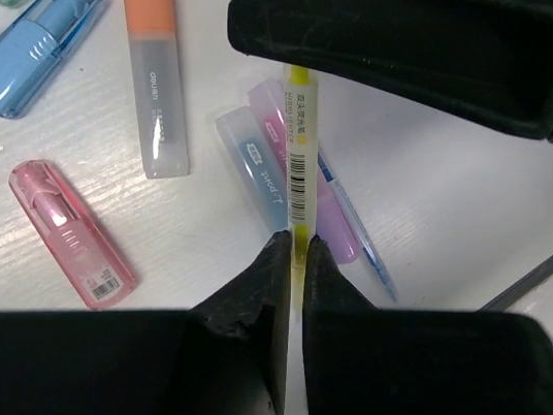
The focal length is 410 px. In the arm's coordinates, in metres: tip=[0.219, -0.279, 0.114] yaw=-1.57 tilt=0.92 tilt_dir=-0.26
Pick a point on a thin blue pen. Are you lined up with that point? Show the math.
Thin blue pen: at (361, 237)
Spot straight below the gripper: (254, 227)
Error right in the image: about 0.068 m
Error up in the image: about -0.008 m
Image right, in the arm's axes = (cos(yaw), sin(yaw)) = (cos(-1.57), sin(-1.57)) = (0.001, -1.000)
Image up, in the arm's axes = (-sin(yaw), cos(yaw)) = (1.000, 0.001)
Move = error right * image right + error up * image up = 0.068 * (0.001, -1.000) + (-0.008) * (1.000, 0.001) = (-0.008, -0.068) m
New position = tip + move = (0.219, -0.279) + (-0.008, -0.068) = (0.211, -0.347) m
Length of the move = sqrt((-0.008)^2 + (-0.068)^2) = 0.068 m
Lined up (within 0.02 m)? 0.068 >= 0.02, so no
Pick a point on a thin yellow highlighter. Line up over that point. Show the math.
Thin yellow highlighter: at (300, 156)
Spot straight below the gripper: (254, 227)
Error right in the image: about -0.006 m (as if seen from straight overhead; perspective puts the point's pixel right of the landing spot)
Error up in the image: about 0.031 m
Image right, in the arm's axes = (cos(yaw), sin(yaw)) = (cos(-1.57), sin(-1.57)) = (0.001, -1.000)
Image up, in the arm's axes = (-sin(yaw), cos(yaw)) = (1.000, 0.001)
Move = error right * image right + error up * image up = -0.006 * (0.001, -1.000) + 0.031 * (1.000, 0.001) = (0.031, 0.006) m
New position = tip + move = (0.219, -0.279) + (0.031, 0.006) = (0.250, -0.273) m
Length of the move = sqrt(0.031^2 + 0.006^2) = 0.032 m
Lined up before moving (within 0.02 m)? 0.032 >= 0.02, so no
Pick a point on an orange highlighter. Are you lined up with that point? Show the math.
Orange highlighter: at (157, 73)
Spot straight below the gripper: (254, 227)
Error right in the image: about -0.055 m
Error up in the image: about 0.083 m
Image right, in the arm's axes = (cos(yaw), sin(yaw)) = (cos(-1.57), sin(-1.57)) = (0.001, -1.000)
Image up, in the arm's axes = (-sin(yaw), cos(yaw)) = (1.000, 0.001)
Move = error right * image right + error up * image up = -0.055 * (0.001, -1.000) + 0.083 * (1.000, 0.001) = (0.083, 0.055) m
New position = tip + move = (0.219, -0.279) + (0.083, 0.055) = (0.302, -0.224) m
Length of the move = sqrt(0.083^2 + 0.055^2) = 0.100 m
Lined up (within 0.02 m)? 0.100 >= 0.02, so no
